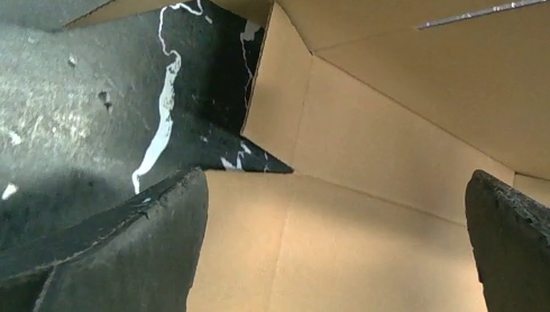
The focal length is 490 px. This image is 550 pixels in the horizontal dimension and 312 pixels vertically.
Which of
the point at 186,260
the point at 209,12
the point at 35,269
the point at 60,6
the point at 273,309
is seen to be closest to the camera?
the point at 35,269

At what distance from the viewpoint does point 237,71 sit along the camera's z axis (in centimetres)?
21.0

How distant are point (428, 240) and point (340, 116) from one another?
113mm

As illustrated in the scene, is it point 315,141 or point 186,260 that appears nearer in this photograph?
point 186,260

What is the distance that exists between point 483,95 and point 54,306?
0.733 feet

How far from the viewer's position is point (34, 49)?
160mm

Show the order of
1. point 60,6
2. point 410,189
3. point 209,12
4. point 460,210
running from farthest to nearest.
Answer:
point 460,210 → point 410,189 → point 209,12 → point 60,6

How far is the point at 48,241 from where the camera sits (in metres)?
0.099

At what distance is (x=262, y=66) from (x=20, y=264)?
122 mm

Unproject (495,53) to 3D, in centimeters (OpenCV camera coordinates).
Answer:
(9.3, -4.3, 19.1)

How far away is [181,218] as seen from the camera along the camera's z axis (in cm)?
13.1

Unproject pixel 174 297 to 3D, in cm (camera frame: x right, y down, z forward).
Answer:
(-2.4, 3.5, 12.8)

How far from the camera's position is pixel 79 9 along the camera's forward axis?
16.8 cm

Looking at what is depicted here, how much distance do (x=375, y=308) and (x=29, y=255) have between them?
0.215 meters

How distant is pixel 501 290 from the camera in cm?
11.4

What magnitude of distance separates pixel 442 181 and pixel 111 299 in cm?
26.3

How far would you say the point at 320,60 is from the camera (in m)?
0.240

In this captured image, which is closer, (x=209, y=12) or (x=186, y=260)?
(x=186, y=260)

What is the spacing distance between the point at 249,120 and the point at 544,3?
11.3 centimetres

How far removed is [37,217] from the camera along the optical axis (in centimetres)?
16.3

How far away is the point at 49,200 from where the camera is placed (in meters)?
0.165

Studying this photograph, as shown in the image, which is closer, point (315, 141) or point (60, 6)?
point (60, 6)

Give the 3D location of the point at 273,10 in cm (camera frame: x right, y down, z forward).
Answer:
(0.0, -5.7, 19.0)
